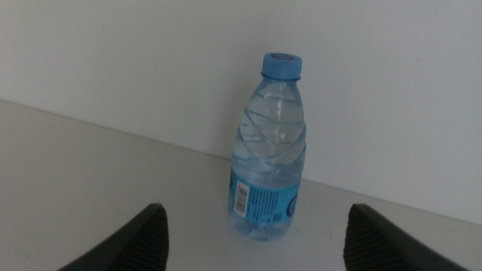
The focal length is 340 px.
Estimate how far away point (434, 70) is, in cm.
34.3
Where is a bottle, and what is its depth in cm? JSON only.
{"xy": [268, 150], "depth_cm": 29.2}
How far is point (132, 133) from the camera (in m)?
0.492
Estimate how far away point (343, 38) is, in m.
0.354
